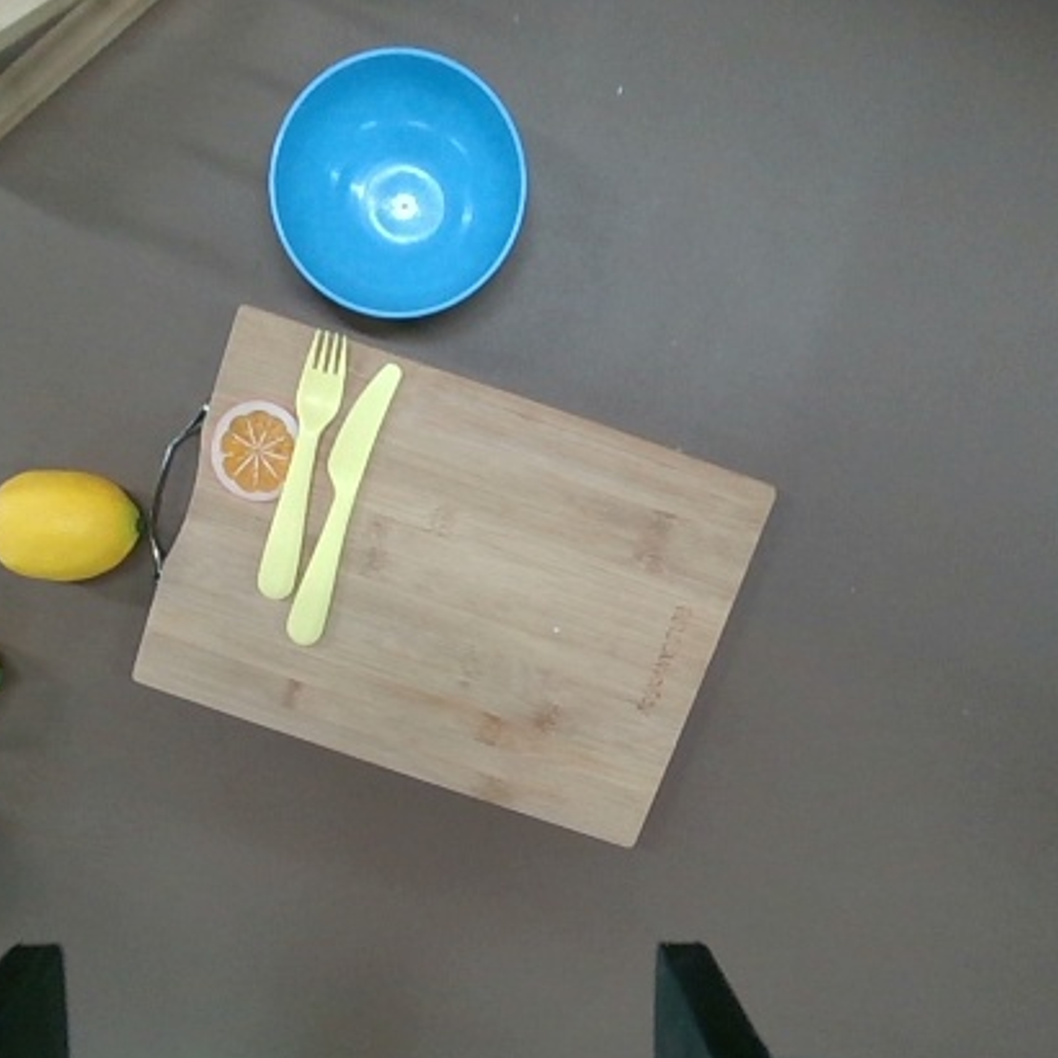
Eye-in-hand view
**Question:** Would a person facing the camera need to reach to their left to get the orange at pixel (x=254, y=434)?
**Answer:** no

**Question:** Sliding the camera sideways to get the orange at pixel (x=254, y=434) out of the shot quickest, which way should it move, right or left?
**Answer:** right

